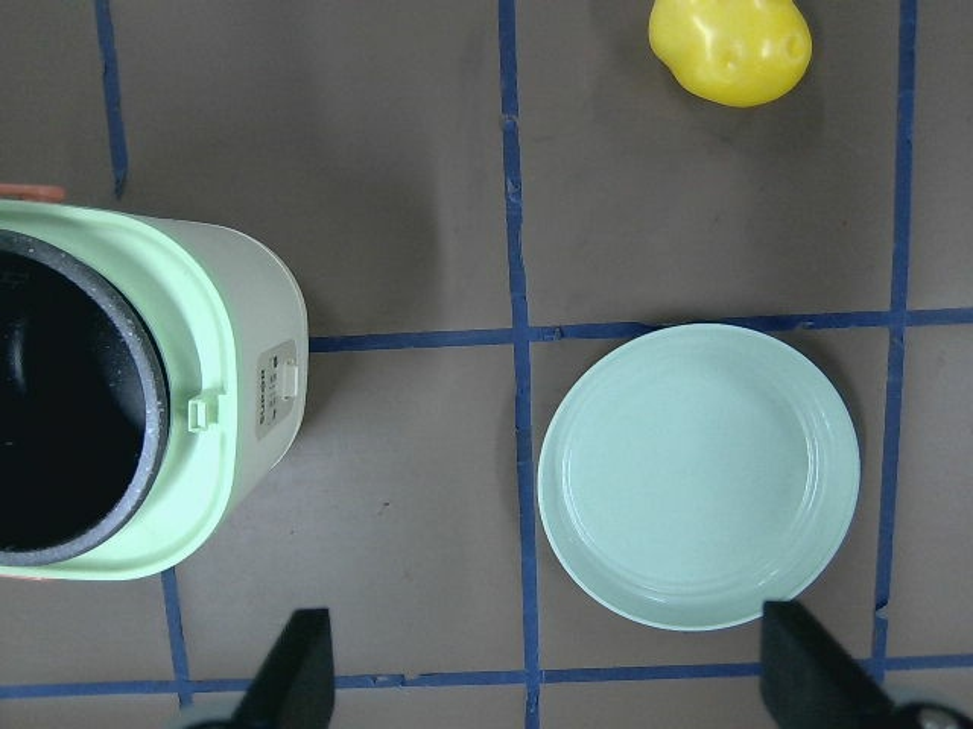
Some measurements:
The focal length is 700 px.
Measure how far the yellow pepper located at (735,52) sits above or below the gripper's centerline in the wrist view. 20.5 cm up
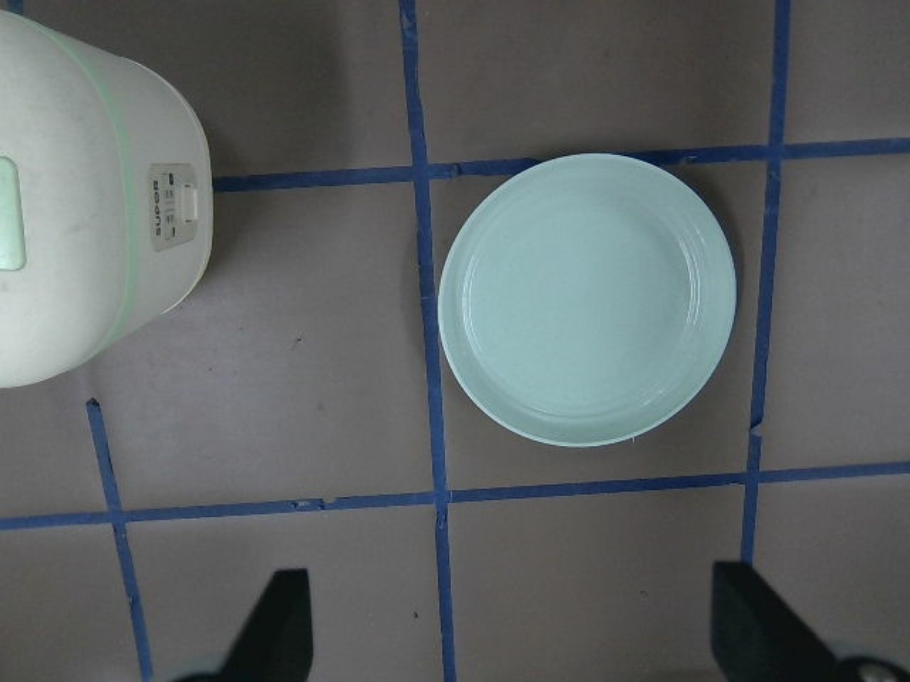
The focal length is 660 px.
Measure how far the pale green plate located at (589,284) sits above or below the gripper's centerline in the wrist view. 6.9 cm up
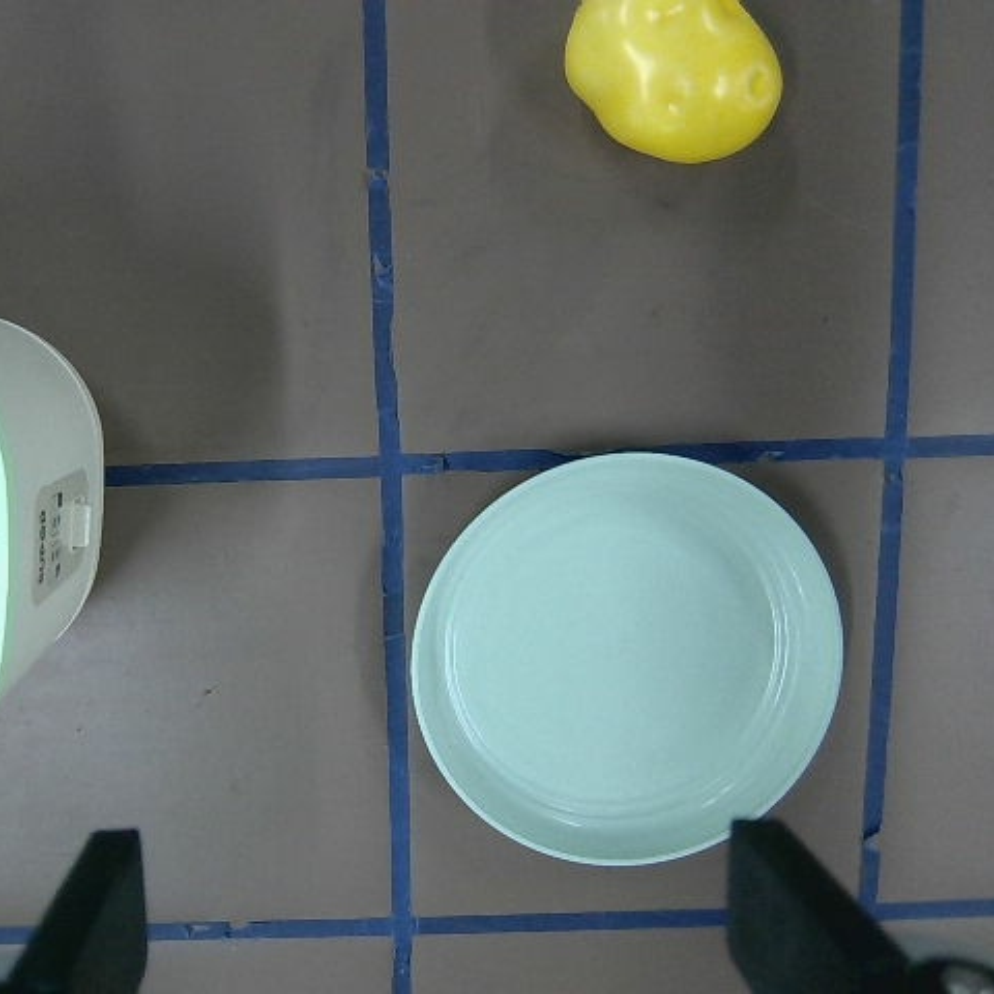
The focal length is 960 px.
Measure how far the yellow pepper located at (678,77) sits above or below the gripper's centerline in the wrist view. 20.5 cm up
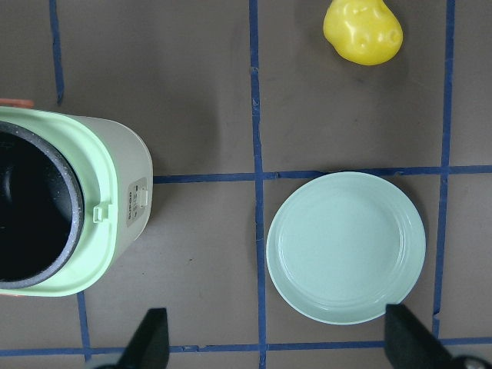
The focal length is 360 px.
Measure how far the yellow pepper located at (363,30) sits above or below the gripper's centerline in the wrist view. 20.4 cm up
